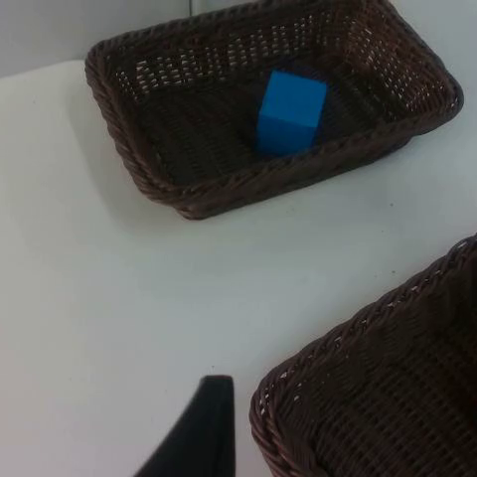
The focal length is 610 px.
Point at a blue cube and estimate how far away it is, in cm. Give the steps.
Pixel: (293, 98)
Endpoints: (261, 110), (317, 124)
Size in the image = sqrt((317 - 261)**2 + (124 - 110)**2) = 58 px
Actual size ~ 4.8 cm
Depth = focal length * actual size / size in the image = 610 * 4.8 / 58 = 50.5 cm
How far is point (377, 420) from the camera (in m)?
0.43
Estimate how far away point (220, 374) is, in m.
0.45
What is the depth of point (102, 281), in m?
0.49
